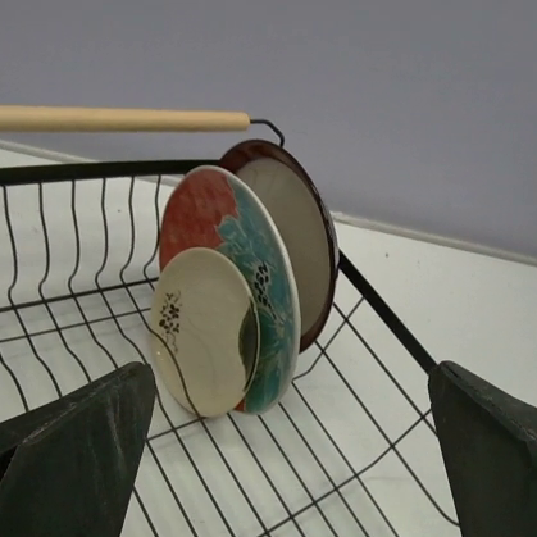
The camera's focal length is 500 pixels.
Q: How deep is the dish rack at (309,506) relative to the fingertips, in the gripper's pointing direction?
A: 2.6 inches
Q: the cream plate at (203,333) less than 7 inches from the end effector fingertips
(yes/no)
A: No
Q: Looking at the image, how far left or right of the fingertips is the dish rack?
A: Right: 0.2 inches
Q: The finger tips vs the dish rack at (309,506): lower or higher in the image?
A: Higher
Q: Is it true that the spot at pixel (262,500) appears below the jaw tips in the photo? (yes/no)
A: Yes
